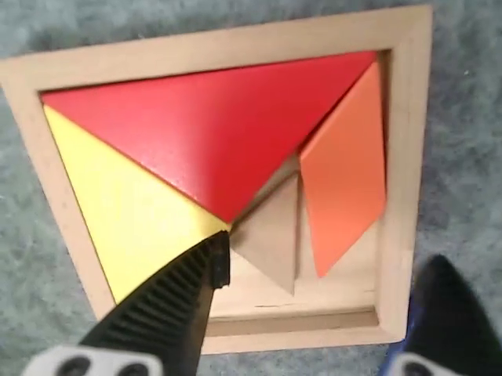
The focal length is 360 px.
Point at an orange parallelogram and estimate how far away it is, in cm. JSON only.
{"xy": [345, 173], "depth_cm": 11.4}
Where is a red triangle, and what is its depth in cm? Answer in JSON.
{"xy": [212, 133], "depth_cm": 10.8}
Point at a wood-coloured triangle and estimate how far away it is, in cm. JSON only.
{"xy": [274, 236], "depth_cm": 13.0}
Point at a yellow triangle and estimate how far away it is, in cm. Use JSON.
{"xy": [126, 212], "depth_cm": 12.7}
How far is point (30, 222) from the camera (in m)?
0.150
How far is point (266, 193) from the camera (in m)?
0.124
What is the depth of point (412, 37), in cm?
9.7
